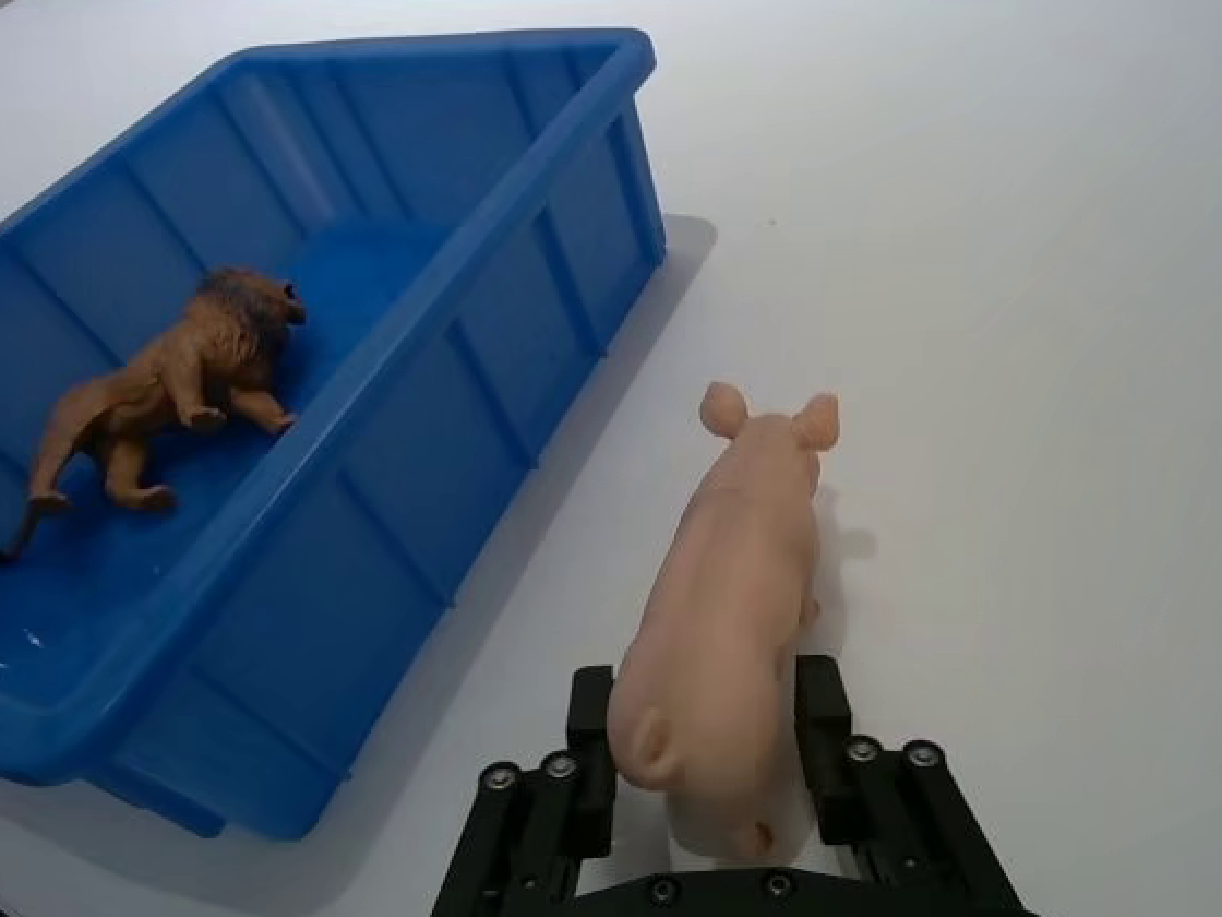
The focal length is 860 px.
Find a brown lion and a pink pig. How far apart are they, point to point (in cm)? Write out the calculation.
Brown lion: at (162, 385), depth ≈ 26.1 cm
Pink pig: at (740, 568), depth ≈ 16.4 cm
Offset in the image plane ≈ 17.6 cm
Depth offset = 26.1 - 16.4 = 9.7 cm
Total distance = √(offset in the image plane² + depth offset²) = √(17.6² + 9.7²) = 20.1 cm
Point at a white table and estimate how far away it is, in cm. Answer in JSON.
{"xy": [1079, 278], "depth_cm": 25.6}
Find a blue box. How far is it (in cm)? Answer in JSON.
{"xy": [433, 457], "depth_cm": 20.3}
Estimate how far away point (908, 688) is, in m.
0.186
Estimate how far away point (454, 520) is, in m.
0.218
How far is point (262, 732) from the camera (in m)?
0.168
